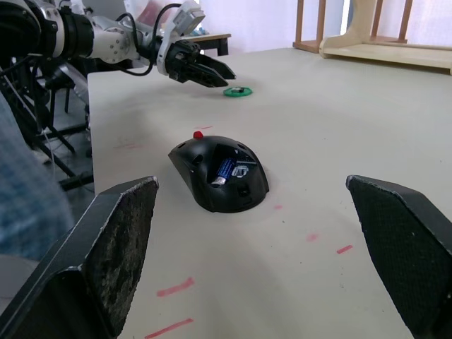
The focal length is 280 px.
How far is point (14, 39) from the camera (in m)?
0.327
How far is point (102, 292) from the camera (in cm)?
6.0
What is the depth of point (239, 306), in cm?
13.8
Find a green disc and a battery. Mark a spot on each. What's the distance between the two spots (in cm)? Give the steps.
Green disc: pixel (234, 92), depth ≈ 45.8 cm
Battery: pixel (228, 164), depth ≈ 22.3 cm
Gap in the image plane ≈ 12.0 cm
Depth gap = 45.8 − 22.3 = 23.5 cm
Distance = √(gap in the image plane² + depth gap²) = √(12.0² + 23.5²) = 26.4 cm
